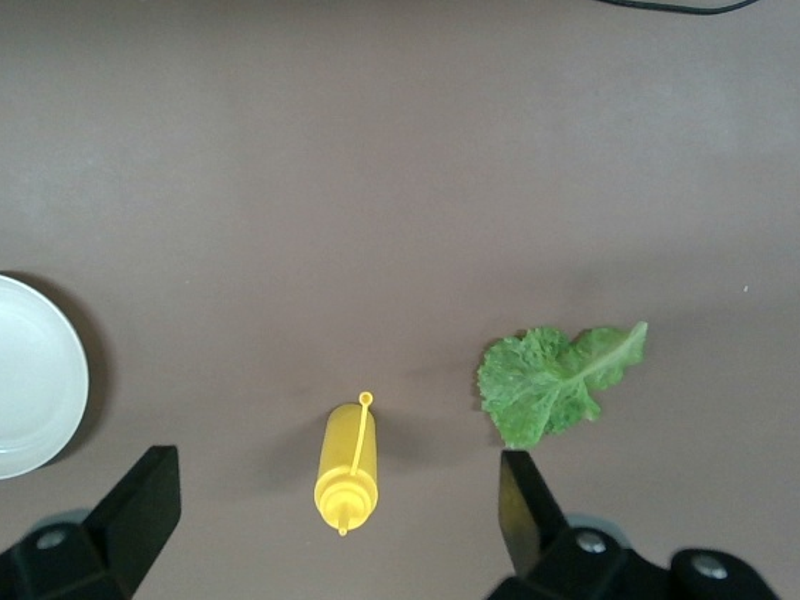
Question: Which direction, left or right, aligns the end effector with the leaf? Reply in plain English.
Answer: The side of the gripper that the leaf is on is the right.

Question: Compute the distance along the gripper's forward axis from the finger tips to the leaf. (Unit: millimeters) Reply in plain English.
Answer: Looking down the gripper's axis, the fingertips are behind the leaf by 357 millimeters.

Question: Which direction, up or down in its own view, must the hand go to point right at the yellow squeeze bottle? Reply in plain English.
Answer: Seen from the hand camera, aiming at the yellow squeeze bottle calls for a shift down.

